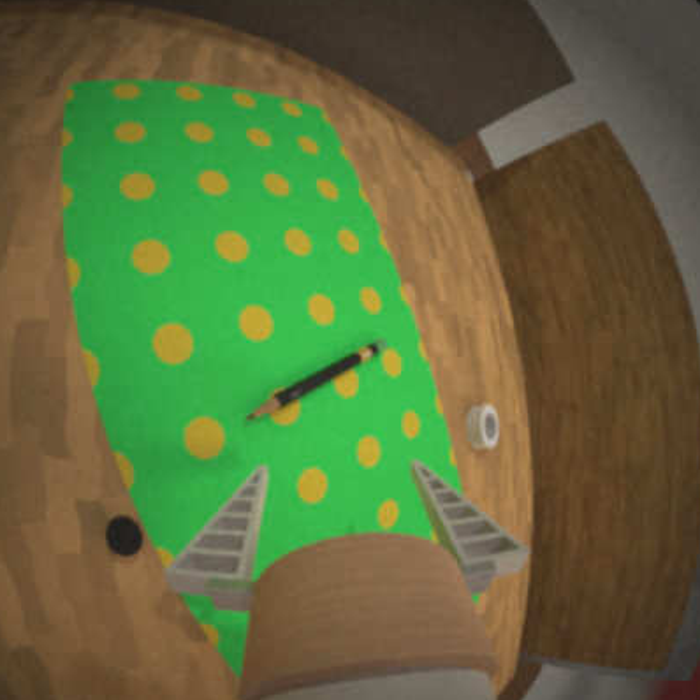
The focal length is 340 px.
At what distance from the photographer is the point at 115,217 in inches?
6.32

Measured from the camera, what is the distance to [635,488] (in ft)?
1.307

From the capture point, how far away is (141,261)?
0.168m

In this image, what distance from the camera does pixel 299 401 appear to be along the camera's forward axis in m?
0.219

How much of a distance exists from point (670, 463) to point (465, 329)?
446 millimetres

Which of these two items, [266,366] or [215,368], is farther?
[266,366]

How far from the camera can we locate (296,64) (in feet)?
1.085

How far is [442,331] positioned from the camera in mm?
359

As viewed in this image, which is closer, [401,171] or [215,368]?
[215,368]

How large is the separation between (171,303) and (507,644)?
67.1 centimetres

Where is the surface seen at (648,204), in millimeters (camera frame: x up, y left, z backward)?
(274, -537, -400)

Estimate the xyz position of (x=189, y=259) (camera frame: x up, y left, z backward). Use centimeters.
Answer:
(5.9, 9.9, -18.9)

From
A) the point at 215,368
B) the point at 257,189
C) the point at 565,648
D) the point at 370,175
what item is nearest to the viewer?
the point at 215,368

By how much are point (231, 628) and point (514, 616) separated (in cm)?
50.9

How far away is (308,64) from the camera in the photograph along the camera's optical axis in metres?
0.349

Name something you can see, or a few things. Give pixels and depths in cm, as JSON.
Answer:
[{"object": "cap", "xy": [123, 535], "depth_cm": 11.9}, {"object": "pencil", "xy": [319, 379], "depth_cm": 22.2}]

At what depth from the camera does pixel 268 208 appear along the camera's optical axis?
0.240 m

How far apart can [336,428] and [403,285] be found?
166 mm
